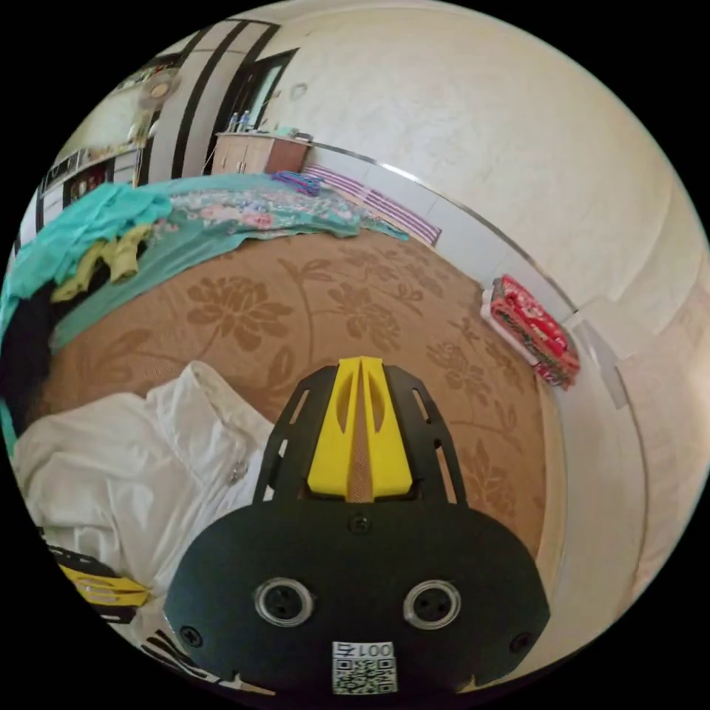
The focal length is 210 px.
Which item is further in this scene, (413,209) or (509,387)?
(413,209)

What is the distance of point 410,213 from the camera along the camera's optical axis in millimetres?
1395

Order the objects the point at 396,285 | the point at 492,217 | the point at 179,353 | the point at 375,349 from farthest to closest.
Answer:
1. the point at 492,217
2. the point at 396,285
3. the point at 375,349
4. the point at 179,353

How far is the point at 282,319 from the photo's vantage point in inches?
17.26

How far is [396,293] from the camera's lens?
710 millimetres

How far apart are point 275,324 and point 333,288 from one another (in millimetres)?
233

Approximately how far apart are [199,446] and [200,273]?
436 millimetres

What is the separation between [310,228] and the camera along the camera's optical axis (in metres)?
0.764

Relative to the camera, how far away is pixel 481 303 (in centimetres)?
110.8

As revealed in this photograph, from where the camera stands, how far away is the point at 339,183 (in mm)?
1493

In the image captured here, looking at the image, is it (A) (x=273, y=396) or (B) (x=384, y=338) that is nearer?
(A) (x=273, y=396)

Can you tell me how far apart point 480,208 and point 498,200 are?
0.552 feet

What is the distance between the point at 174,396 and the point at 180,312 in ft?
0.705

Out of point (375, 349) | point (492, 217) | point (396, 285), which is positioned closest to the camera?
point (375, 349)

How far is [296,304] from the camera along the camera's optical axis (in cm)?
48.5

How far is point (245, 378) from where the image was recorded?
0.327 metres

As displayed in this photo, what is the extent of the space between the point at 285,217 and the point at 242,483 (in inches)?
37.31

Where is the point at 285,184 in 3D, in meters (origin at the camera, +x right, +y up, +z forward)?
(-0.588, 1.440, 1.264)

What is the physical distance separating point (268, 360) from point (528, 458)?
2.520 feet

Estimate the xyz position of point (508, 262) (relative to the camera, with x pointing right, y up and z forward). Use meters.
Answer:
(1.142, 0.745, 1.216)

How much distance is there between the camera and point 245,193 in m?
0.851

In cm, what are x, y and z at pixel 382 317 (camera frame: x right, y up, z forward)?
(7.3, 12.7, 58.5)

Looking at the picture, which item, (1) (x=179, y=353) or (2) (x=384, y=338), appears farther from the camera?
(2) (x=384, y=338)
